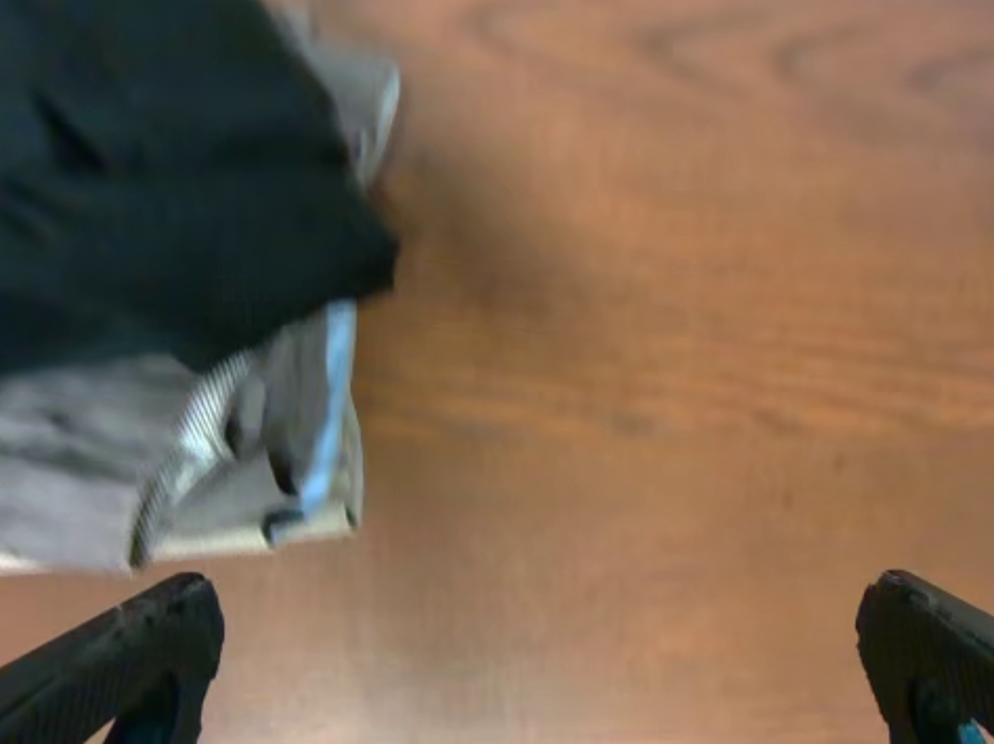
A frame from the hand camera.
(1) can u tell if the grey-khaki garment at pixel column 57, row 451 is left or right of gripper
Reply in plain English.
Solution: I'm going with left.
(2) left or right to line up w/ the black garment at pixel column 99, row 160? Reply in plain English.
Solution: Left, I think.
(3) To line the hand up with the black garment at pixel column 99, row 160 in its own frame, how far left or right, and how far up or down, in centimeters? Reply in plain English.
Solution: It's 13.0cm to the left and 4.0cm up.
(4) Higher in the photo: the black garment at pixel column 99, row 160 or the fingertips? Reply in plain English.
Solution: In the photo, the black garment at pixel column 99, row 160 appears higher than the fingertips.
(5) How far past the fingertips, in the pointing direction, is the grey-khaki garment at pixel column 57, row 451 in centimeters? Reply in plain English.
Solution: It's 12.2cm.
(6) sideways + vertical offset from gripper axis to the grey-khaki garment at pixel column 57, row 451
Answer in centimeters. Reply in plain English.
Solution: You'd move 16.5cm to the left and 5.4cm down.
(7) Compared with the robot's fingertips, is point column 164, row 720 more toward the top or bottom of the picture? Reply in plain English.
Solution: Point column 164, row 720 is closer to the bottom edge than the robot's fingertips.
